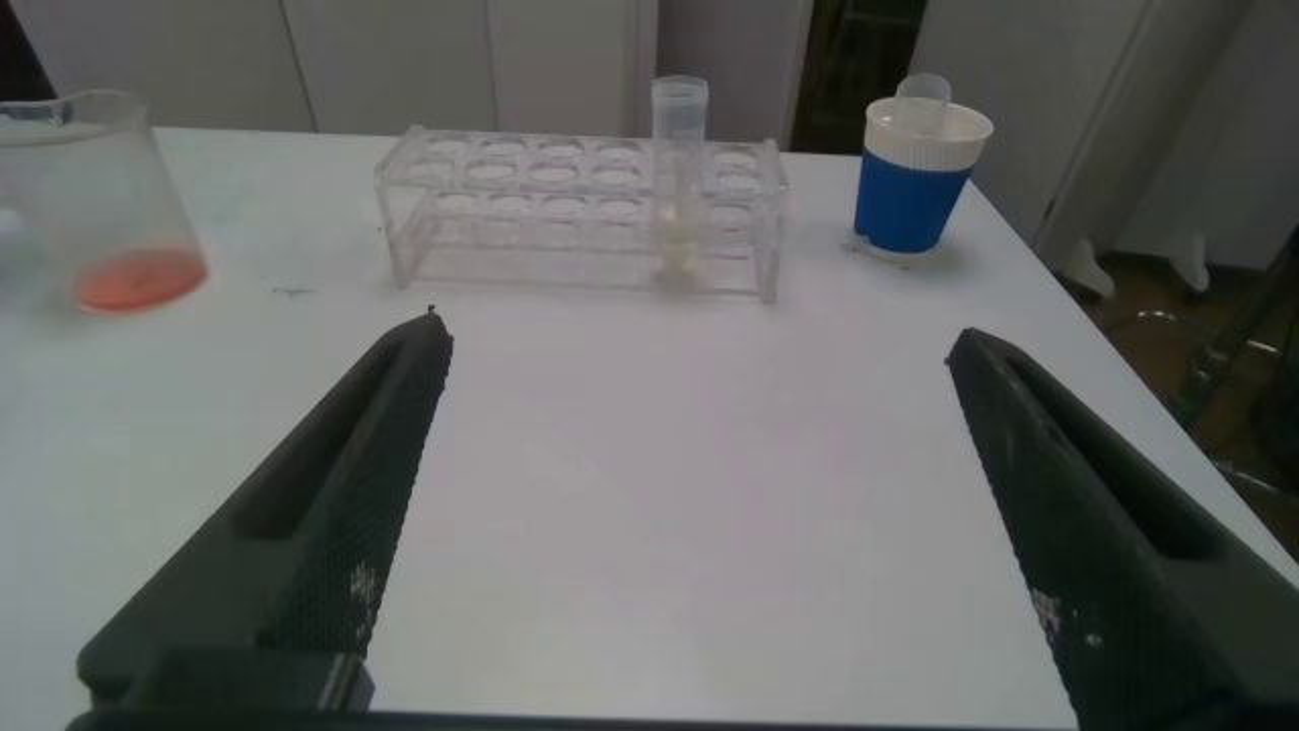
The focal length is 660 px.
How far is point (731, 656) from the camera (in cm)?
23.9
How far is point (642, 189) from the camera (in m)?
0.385
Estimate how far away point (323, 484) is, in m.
0.086
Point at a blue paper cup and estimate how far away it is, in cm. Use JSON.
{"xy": [918, 163], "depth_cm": 40.8}
